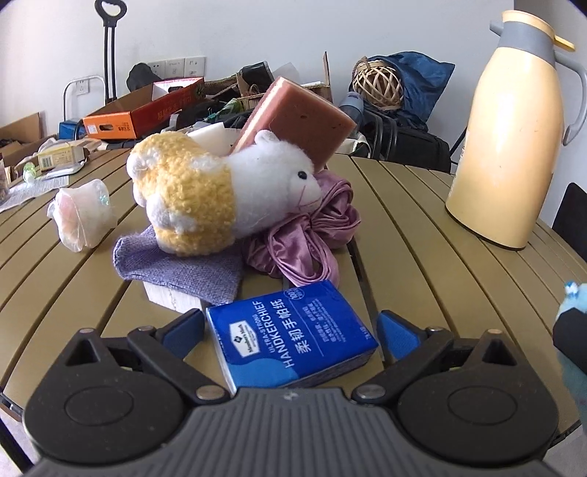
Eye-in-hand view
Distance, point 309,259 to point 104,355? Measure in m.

0.135 m.

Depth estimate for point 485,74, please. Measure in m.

0.232 m.

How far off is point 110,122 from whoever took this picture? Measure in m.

0.532 m.

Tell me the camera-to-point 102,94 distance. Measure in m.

0.890 m.

